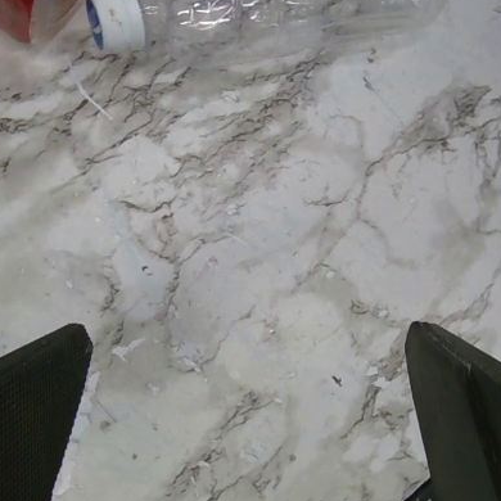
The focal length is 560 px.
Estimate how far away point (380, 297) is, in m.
0.36
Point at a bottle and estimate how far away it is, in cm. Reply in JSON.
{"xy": [266, 4], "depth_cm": 34.6}
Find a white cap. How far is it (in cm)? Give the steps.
Pixel: (114, 14)
Endpoints: (92, 26), (140, 14)
Span in the image = √((140 − 92)² + (26 − 14)²) = 49 px
Actual span ≈ 2.4 cm
Distance = focal length × actual span ÷ span in the image = 560 × 2.4 ÷ 49 = 27.4 cm
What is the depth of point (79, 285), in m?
0.29
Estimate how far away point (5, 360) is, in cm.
11.1
